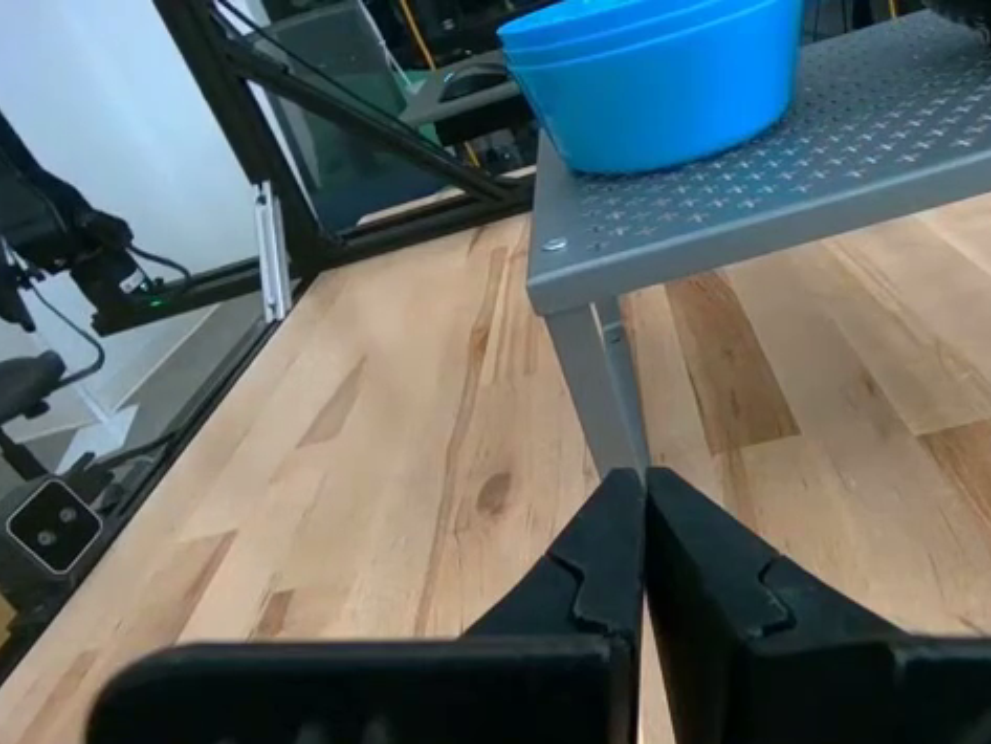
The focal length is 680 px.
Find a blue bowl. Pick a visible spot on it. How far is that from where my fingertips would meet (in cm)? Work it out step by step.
Where the fingertips would meet: pixel (643, 497), depth ≈ 10.9 cm
Blue bowl: pixel (646, 103), depth ≈ 23.2 cm
Forward = object depth - fingertip depth = 23.2 - 10.9 = 12.3 cm
Right of the fingertips ≈ 1.3 cm
Down from the fingertips ≈ -11.3 cm
Distance = sqrt(forward^2 + right^2 + down^2) = sqrt(12.3^2 + 1.3^2 + (-11.3)^2) = 16.8 cm
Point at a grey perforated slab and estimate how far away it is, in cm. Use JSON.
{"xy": [931, 122], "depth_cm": 22.4}
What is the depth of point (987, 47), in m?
0.278
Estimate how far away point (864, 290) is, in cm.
41.1
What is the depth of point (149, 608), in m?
0.350
